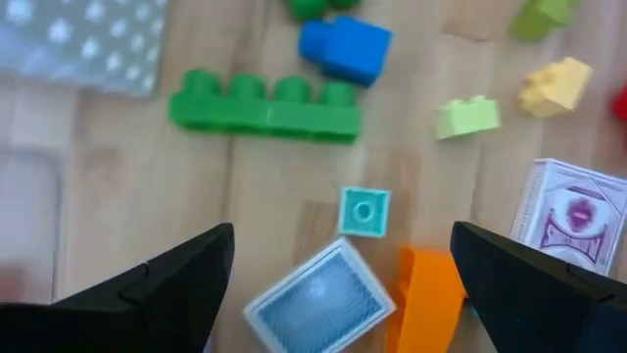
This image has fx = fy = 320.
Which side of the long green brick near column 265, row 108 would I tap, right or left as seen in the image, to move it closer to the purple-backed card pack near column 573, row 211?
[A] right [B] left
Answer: [B]
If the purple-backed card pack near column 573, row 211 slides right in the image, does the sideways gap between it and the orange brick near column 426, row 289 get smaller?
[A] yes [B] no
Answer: [B]
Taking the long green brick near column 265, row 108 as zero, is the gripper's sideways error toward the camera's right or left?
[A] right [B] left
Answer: [A]
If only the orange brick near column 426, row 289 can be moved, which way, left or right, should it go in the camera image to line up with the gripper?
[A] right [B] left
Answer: [B]
